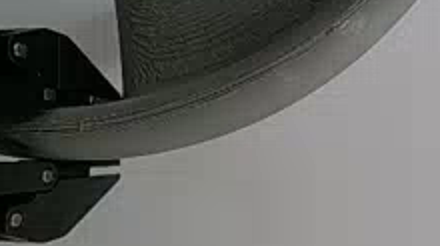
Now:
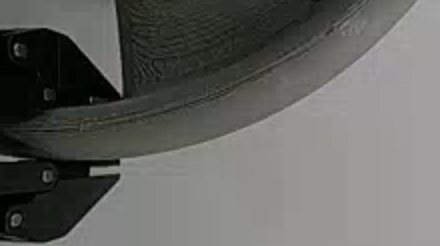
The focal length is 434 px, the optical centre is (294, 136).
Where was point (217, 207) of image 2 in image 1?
out of view
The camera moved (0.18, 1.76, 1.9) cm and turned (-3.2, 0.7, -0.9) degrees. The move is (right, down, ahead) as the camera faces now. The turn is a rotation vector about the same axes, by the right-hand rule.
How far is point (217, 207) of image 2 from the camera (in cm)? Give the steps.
Match in image 1: out of view, so can't triangulate
Estimated depth ≈ 30.6 cm
